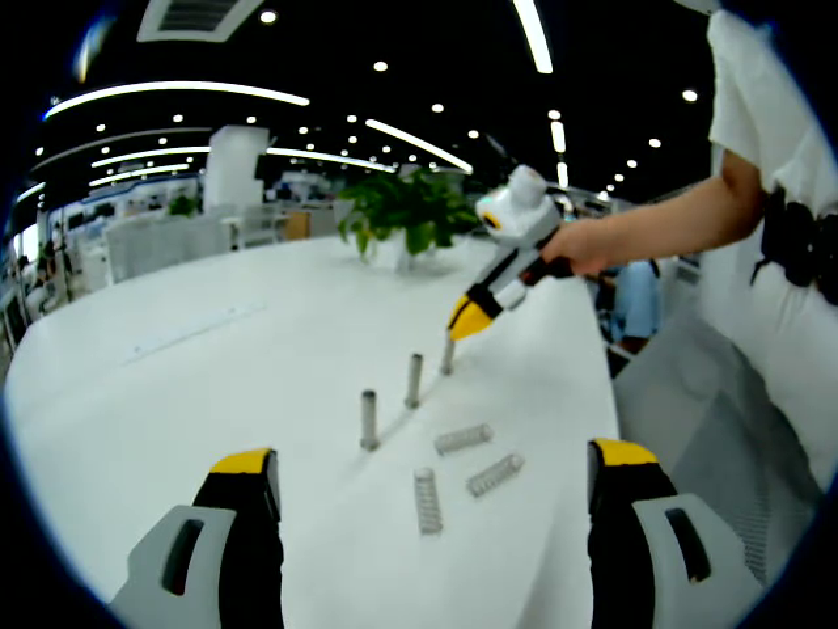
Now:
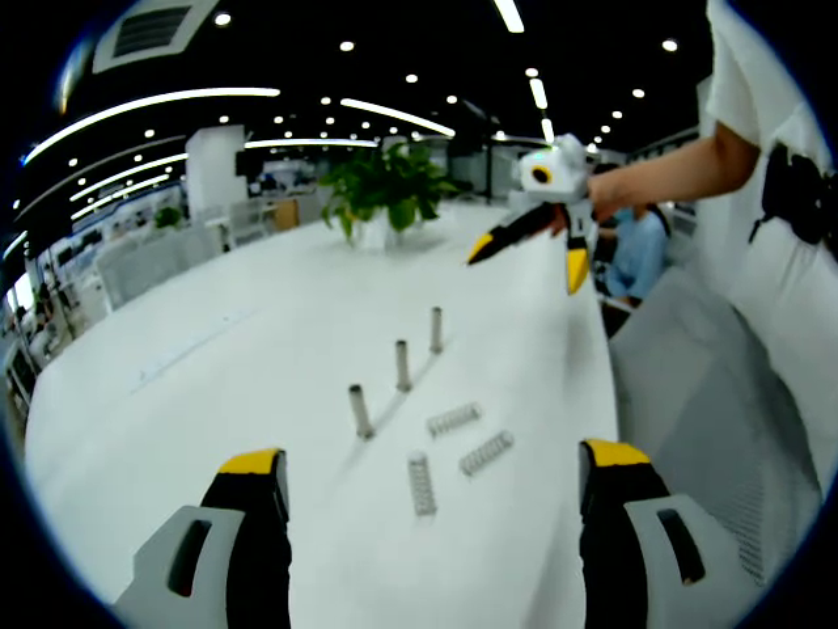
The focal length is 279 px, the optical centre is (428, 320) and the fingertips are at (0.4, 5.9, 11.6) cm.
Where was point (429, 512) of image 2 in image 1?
[435, 530]
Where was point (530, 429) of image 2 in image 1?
[538, 455]
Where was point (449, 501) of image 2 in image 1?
[455, 520]
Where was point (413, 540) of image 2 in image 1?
[416, 557]
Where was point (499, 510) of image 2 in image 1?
[505, 532]
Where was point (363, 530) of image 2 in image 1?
[363, 542]
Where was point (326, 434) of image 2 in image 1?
[329, 438]
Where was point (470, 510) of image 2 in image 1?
[476, 531]
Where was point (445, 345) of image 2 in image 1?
[456, 367]
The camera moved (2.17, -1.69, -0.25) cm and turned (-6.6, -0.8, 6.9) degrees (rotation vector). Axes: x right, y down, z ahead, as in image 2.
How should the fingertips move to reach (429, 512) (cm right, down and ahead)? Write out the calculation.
Same point in image 1: (435, 530)
Lens distortion: too large to triangulate
Estimated depth ≈ 16.8 cm
Right of the camera ≈ 0.1 cm
Down from the camera ≈ 14.0 cm
Offset = (right, down, depth) - fingertips = (0.1, 14.0, 16.8) - (0.4, 5.9, 11.6) = (-0.3, 8.1, 5.2) cm
Is that point where the fingertips would close? no
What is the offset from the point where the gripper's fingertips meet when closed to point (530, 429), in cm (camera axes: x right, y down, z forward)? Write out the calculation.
Same point in image 1: (538, 455)
Lens distortion: too large to triangulate
Estimated depth ≈ 23.5 cm
Right of the camera ≈ 9.6 cm
Down from the camera ≈ 10.2 cm
Offset = (right, down, depth) - fingertips = (9.6, 10.2, 23.5) - (0.4, 5.9, 11.6) = (9.2, 4.3, 11.9) cm
Is that point where the fingertips would close? no
